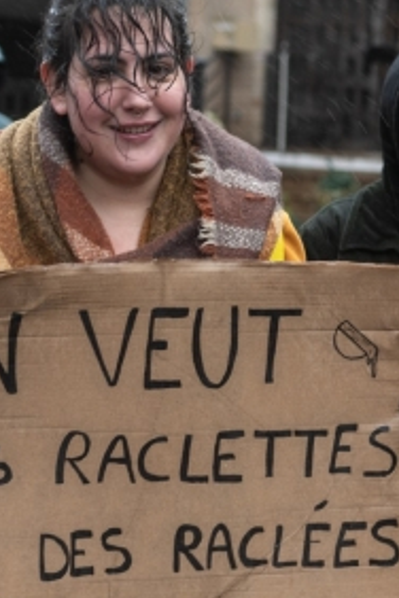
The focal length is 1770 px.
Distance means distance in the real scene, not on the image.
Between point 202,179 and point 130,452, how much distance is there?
44 cm

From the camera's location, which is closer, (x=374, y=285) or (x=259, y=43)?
(x=374, y=285)

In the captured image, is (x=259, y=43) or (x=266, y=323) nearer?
(x=266, y=323)

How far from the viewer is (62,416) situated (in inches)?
101

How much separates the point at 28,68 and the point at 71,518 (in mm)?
14376

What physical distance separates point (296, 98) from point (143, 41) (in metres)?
15.5

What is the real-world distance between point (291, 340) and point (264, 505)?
9.9 inches

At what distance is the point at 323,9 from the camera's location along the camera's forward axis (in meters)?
17.8

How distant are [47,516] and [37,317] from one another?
11.5 inches

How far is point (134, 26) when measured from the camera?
2634 millimetres

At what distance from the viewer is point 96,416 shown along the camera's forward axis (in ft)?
8.42

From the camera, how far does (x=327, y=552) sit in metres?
2.65

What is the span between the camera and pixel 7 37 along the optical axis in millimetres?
16192

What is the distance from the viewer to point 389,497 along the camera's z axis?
2.67 meters

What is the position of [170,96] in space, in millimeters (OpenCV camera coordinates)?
(-43, -303, 2662)

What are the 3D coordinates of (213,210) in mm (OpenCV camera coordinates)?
(21, -133, 2684)

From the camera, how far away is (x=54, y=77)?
2737 millimetres

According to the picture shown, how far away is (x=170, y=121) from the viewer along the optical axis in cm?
269

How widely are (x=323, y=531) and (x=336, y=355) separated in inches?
10.5

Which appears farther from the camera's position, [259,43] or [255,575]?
[259,43]

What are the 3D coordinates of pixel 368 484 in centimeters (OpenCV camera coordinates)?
(25, 28, 266)
